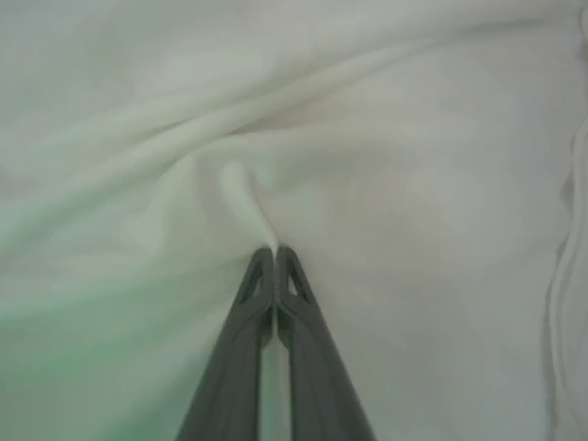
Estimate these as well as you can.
what depth is the spot at (444, 112) at
(Unit: mm)
Approx. 143 millimetres.
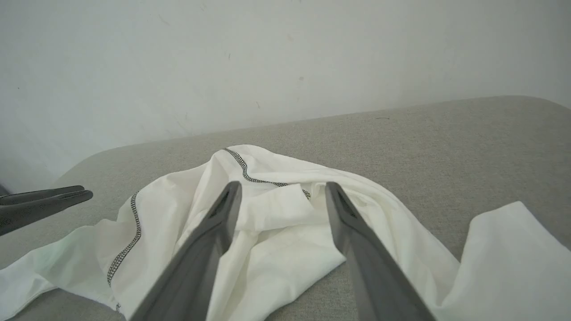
what depth is the spot at (384, 210) at
(Unit: mm)
Approx. 199 millimetres.
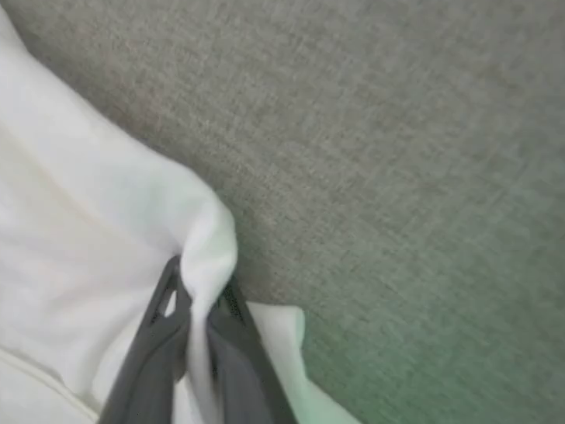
what depth is the spot at (535, 17) at
(Unit: mm)
Approx. 79 millimetres.
